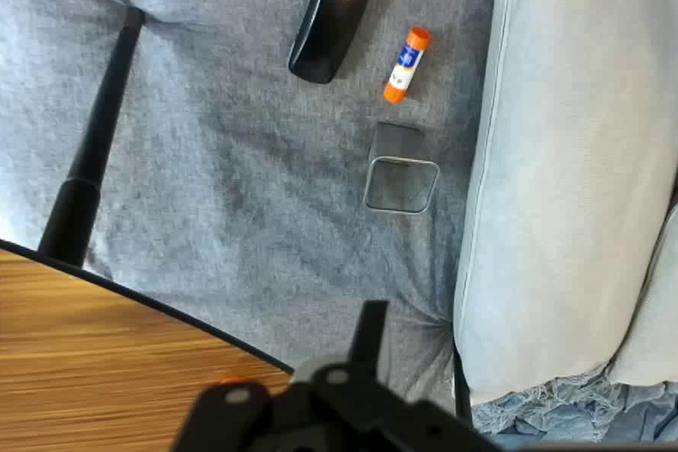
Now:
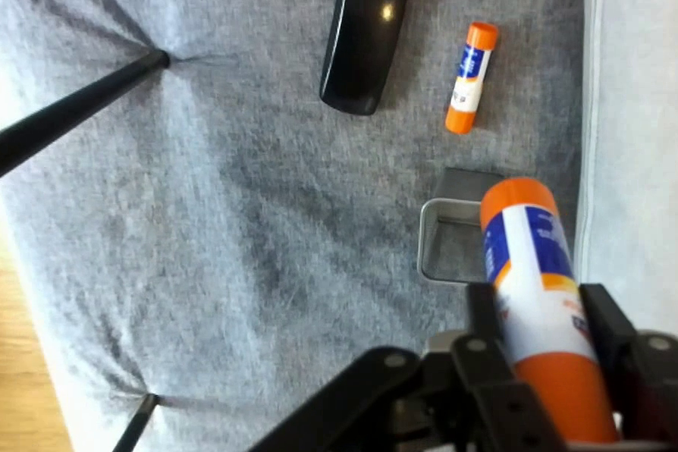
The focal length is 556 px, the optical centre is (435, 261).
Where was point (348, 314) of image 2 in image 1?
[297, 227]
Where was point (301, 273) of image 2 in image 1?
[260, 197]
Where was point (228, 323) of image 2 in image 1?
[195, 234]
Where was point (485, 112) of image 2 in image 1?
[413, 88]
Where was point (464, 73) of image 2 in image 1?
[402, 63]
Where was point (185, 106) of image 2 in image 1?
[166, 62]
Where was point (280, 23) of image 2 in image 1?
[258, 6]
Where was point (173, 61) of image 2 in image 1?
[150, 20]
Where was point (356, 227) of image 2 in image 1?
[307, 163]
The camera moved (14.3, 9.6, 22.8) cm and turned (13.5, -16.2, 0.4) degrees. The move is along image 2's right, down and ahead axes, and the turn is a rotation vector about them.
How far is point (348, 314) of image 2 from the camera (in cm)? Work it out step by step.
Same point in image 1: (297, 227)
Lens distortion: small
Without the rotation = (297, 227) rotated by (-13.5, 16.2, -0.4) degrees = (457, 359)
Parallax in x = 457 - 348 = 109 px
Pixels from centre = 457 - 435 = 22 px
Depth = (focal length * move right - pixels from centre * move ahead) / parallax = (556 * 14.3 - 22 * 22.8) / 109 = (7950.8 - 501.6) / 109 = 7449.2 / 109 = 68.3 cm
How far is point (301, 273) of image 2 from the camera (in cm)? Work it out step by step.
Same point in image 1: (260, 197)
Lens distortion: small
Without the rotation = (260, 197) rotated by (-13.5, 16.2, -0.4) degrees = (423, 330)
Parallax in x = 423 - 301 = 122 px
Pixels from centre = 423 - 435 = -12 px
Depth = (focal length * move right - pixels from centre * move ahead) / parallax = (556 * 14.3 - (-12) * 22.8) / 122 = (7950.8 - (-273.6)) / 122 = 8224.4 / 122 = 67.4 cm
